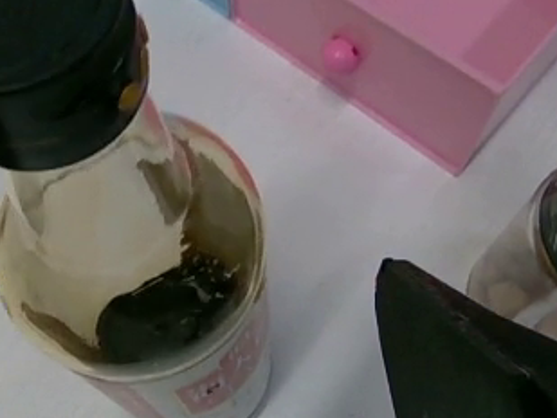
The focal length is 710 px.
pixel (193, 31) z distance from camera = 38.6 cm.
measured depth of pixel (496, 336) = 10.4 cm.
farther from camera (pixel (346, 94) vs pixel (327, 391)) = Pixel (346, 94).
depth at pixel (307, 233) = 33.9 cm.
range pixel (307, 233) to pixel (40, 236) = 21.7 cm.
